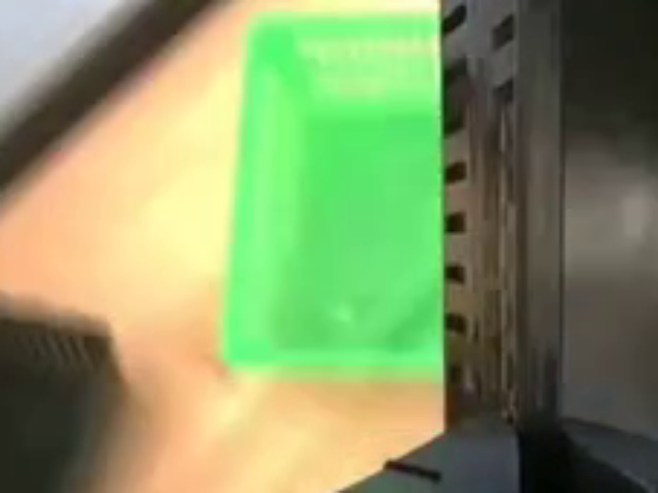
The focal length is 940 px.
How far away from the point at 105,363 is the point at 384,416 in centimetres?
11.7

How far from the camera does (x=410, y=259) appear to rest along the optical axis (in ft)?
1.348

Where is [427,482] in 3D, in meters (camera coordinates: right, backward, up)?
(0.008, -0.078, -0.020)

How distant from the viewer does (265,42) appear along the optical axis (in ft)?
1.313

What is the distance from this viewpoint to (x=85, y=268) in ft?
1.446

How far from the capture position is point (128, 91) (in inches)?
18.31

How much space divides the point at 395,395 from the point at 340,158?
11.1cm

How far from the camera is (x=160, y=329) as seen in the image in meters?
0.425

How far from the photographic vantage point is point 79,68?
1.508 ft

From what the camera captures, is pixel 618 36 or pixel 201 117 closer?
pixel 618 36

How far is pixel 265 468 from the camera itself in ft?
1.303

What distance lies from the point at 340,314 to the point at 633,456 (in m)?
0.328

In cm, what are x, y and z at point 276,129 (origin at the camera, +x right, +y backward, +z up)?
(-2.1, -41.2, 5.0)

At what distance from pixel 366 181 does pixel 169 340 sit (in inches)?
4.41

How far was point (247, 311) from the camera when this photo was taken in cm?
37.3

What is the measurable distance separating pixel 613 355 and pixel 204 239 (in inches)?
10.80

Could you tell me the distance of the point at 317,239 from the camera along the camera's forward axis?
42.1 cm

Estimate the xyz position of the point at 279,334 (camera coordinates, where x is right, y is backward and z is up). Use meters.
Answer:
(-0.020, -0.405, -0.038)

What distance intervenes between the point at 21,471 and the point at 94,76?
0.183m
